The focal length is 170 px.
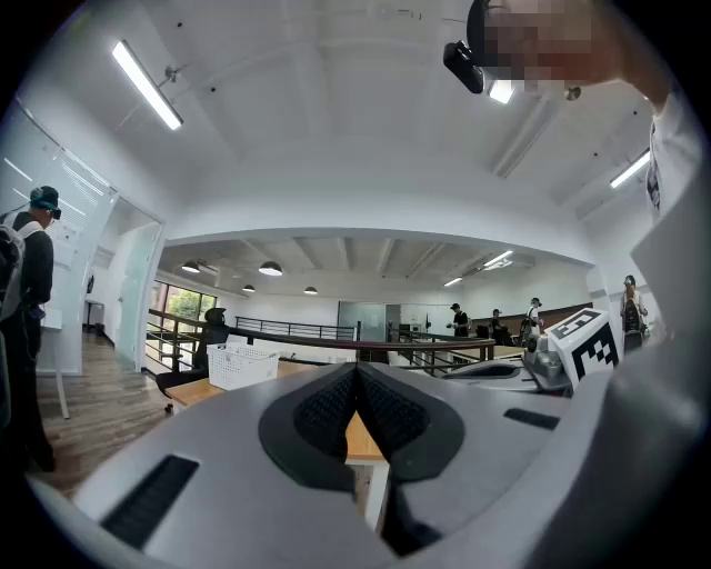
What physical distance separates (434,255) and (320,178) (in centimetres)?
442.4

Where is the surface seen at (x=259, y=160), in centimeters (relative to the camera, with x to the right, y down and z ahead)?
(-152.1, -199.1, 216.7)

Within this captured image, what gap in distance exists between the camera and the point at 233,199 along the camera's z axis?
2.002 metres

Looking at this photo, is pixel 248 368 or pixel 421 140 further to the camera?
pixel 421 140

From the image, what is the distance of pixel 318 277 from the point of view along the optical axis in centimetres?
778.3

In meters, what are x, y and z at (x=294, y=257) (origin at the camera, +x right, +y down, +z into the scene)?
(-2.300, -1.018, 6.407)

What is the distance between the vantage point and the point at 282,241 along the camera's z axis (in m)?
5.361

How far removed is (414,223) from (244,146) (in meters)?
3.071

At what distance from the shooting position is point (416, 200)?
1851 mm

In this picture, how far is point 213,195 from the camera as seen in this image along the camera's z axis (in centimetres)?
208.3

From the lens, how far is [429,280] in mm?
7235

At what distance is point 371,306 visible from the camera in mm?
7566

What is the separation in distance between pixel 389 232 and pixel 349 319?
6111 millimetres

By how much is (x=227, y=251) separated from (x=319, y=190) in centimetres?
566.3

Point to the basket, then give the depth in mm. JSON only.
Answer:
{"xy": [240, 363], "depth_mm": 684}

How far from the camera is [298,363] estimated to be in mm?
1421

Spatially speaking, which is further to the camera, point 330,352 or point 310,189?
point 330,352

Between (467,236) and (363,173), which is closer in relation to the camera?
(467,236)
